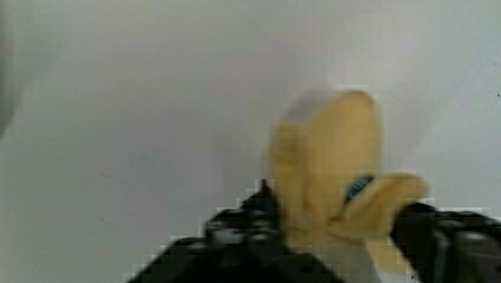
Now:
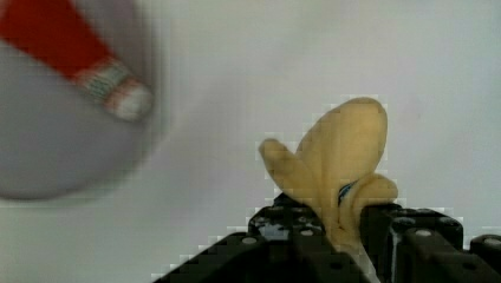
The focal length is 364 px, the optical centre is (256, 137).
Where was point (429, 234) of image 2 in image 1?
on the gripper
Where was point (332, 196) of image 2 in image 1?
moved
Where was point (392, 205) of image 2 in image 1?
on the gripper
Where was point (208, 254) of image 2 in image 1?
on the gripper
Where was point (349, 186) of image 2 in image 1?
moved
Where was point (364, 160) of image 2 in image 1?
moved
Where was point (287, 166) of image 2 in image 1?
moved
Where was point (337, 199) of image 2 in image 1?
moved
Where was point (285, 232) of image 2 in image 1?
on the gripper
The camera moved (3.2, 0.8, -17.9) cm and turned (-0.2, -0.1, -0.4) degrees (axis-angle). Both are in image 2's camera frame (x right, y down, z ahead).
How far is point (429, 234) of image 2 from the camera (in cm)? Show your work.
Match in image 1: it moves with the camera, so can't triangulate
Depth by eye ≈ 11.4 cm
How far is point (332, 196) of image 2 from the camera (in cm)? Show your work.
Match in image 1: it moved, so can't triangulate
Depth by eye ≈ 15.6 cm
